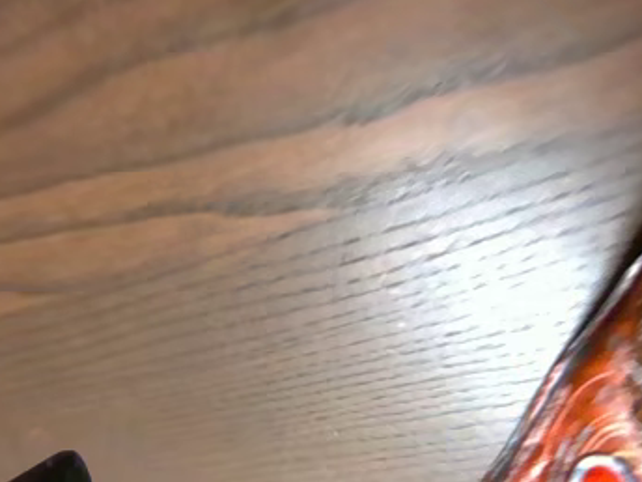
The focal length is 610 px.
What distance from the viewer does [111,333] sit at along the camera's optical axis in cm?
20.6

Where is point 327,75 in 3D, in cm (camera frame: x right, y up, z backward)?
(0.2, 3.8, -14.1)

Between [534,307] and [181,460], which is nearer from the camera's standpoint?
[534,307]

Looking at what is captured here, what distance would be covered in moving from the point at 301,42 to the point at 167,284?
0.087m

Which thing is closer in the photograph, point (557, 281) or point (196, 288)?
point (557, 281)

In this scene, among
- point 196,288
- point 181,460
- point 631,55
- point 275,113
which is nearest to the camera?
point 631,55

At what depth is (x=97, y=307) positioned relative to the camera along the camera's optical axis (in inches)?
7.93

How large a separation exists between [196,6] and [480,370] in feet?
0.400

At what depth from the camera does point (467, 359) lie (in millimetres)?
172

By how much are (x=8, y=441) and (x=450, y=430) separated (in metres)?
0.185

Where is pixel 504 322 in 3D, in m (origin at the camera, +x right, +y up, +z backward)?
(0.051, -0.022, -0.162)

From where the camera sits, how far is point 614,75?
0.403 ft

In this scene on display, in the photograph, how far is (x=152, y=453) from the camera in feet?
0.779

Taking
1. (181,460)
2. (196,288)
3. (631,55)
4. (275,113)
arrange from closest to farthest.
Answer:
(631,55), (275,113), (196,288), (181,460)

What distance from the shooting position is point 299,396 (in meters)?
0.199

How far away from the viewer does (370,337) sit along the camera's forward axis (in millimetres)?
178

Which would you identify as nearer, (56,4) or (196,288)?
(56,4)

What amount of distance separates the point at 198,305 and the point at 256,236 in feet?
0.113

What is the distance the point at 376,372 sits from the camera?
185 millimetres

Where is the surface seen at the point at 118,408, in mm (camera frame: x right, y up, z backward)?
(-73, -61, -227)

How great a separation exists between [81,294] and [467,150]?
0.430 ft

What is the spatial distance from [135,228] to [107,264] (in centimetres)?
1.9

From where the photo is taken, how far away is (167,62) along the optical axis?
0.150 meters
